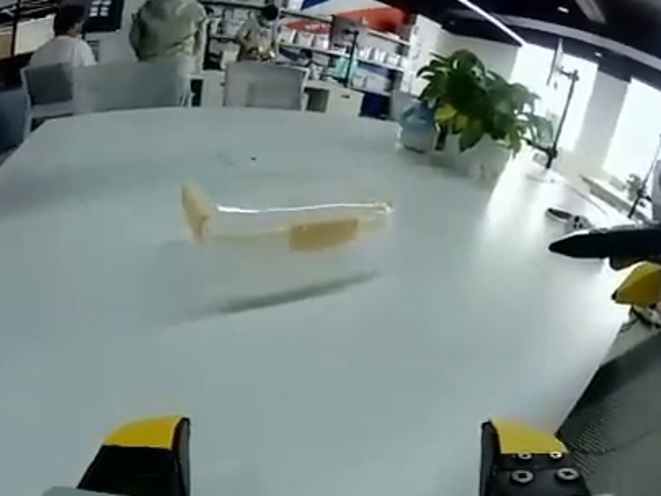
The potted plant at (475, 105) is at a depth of 75.7 cm.
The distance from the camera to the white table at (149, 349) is 21.1 cm.
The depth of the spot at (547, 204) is 84.7 cm.
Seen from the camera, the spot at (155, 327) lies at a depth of 23.1 cm.
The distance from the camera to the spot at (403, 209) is 52.8 cm.
